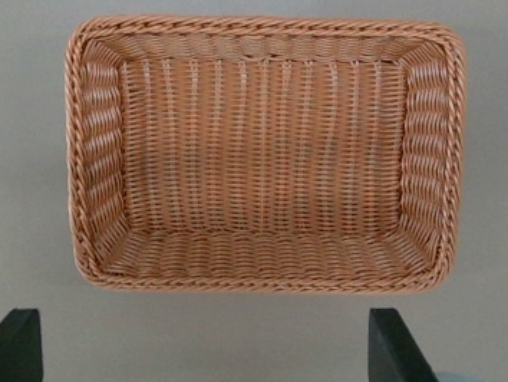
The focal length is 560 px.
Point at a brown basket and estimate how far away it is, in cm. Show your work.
Pixel: (251, 154)
Edge pixels: (69, 151), (459, 157)
Size in the image = √((459 − 69)² + (157 − 151)²) = 390 px
Physical size ≈ 34.2 cm
Depth = focal length × physical size ÷ size in the image = 560 × 34.2 ÷ 390 = 49.1 cm
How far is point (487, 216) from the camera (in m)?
0.558
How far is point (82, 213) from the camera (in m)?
0.491
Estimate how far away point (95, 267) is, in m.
0.500
